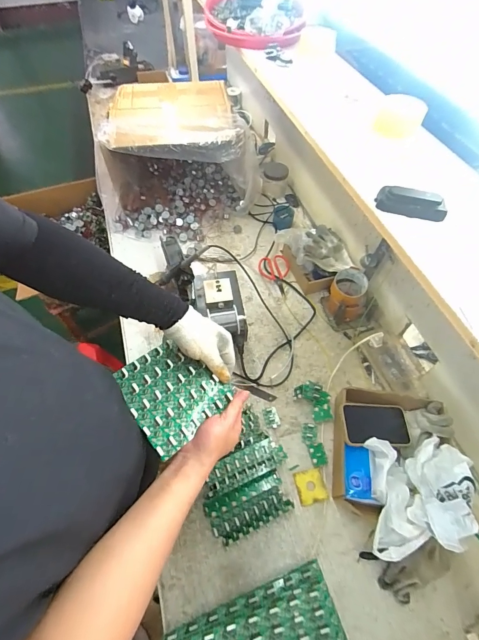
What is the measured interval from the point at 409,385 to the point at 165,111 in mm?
923

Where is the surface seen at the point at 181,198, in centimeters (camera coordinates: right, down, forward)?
(-17.8, -37.9, 99.2)

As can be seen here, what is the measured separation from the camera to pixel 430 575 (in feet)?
1.789

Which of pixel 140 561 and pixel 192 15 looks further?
pixel 192 15

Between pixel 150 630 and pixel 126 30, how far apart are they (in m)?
2.596

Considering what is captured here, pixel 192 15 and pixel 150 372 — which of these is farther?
pixel 192 15

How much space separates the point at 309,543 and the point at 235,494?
0.151 m

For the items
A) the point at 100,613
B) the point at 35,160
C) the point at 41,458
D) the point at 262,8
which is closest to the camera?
the point at 41,458

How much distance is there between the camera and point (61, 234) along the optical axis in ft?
1.380

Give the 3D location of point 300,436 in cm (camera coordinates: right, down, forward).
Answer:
(12.8, 23.9, 68.1)

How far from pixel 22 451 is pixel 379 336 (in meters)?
0.690

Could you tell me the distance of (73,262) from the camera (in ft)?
1.418

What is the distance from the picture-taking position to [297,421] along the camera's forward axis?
70.2 cm

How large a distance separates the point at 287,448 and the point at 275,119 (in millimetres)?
950

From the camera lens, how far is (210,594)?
562 millimetres

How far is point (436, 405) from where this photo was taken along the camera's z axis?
0.637m

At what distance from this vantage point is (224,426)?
18.12 inches

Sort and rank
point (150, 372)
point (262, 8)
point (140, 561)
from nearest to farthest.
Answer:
point (140, 561), point (150, 372), point (262, 8)

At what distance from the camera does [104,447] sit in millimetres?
382

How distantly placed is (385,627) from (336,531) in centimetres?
13.7

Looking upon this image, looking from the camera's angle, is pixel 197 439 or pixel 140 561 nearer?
pixel 140 561

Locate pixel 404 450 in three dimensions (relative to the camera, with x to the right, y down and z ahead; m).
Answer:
(0.323, 0.253, 0.641)

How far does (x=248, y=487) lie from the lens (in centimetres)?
61.8
